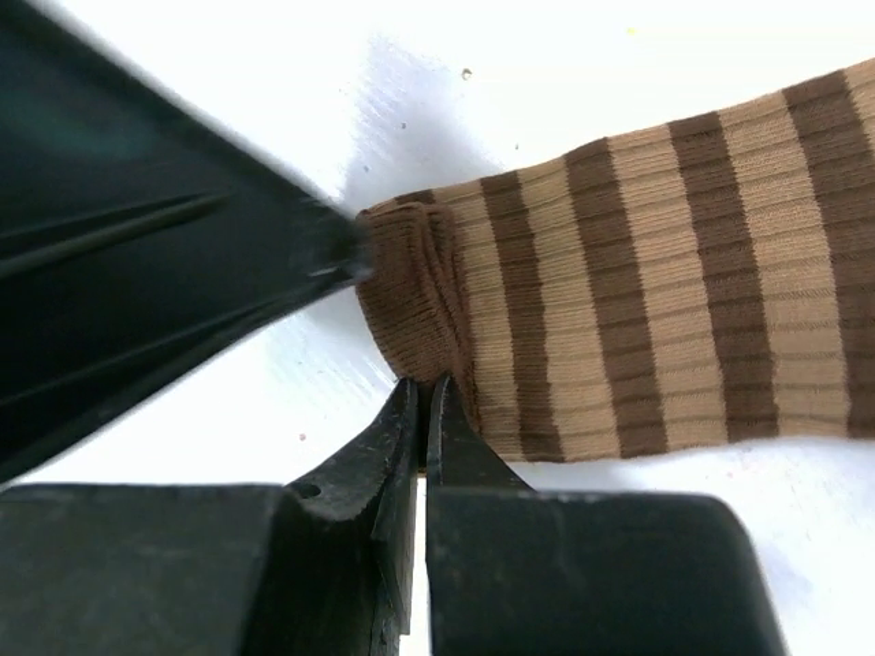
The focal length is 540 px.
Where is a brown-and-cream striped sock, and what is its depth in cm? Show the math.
Position in the image: (658, 290)
Edges: (613, 137), (639, 454)
Span in pixels = sqrt((639 - 613)^2 + (454 - 137)^2) = 318 px
Physical span ≈ 8.0 cm
Distance = focal length * physical span / span in pixels = 540 * 8.0 / 318 = 13.6 cm
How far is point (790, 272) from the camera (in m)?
0.122
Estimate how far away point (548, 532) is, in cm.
3.2
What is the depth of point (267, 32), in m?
0.168
